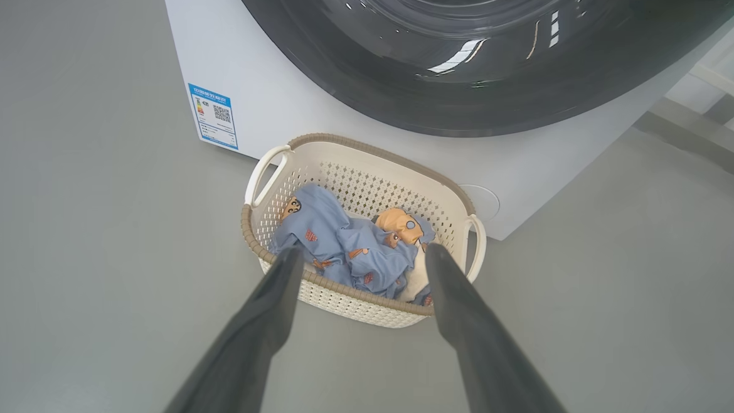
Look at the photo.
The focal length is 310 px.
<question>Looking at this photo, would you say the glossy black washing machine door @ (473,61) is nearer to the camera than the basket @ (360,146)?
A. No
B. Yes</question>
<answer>B. Yes</answer>
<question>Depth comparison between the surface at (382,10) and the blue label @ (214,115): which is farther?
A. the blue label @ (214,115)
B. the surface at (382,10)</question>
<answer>A. the blue label @ (214,115)</answer>
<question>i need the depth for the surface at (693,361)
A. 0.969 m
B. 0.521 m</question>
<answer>B. 0.521 m</answer>
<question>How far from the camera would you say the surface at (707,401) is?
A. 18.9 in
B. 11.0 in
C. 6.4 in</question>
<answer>A. 18.9 in</answer>
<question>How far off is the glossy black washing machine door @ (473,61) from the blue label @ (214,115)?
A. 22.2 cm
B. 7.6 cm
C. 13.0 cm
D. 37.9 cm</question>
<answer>D. 37.9 cm</answer>
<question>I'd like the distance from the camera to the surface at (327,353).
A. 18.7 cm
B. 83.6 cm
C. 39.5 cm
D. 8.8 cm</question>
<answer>C. 39.5 cm</answer>
